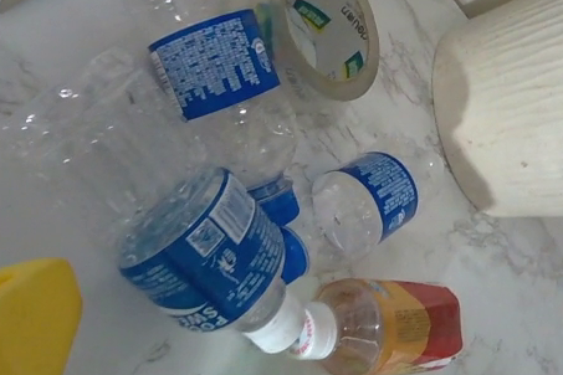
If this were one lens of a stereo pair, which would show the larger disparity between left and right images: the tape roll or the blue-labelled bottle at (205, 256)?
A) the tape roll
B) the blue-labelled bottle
B
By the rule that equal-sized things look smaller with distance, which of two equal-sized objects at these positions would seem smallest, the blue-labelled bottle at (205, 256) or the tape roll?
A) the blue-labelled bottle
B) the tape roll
B
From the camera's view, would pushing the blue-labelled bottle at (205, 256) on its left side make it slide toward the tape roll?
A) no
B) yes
B
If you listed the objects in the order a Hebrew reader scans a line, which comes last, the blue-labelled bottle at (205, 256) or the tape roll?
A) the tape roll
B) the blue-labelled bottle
B
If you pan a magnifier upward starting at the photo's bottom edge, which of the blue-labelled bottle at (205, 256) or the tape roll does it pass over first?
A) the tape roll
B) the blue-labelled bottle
B
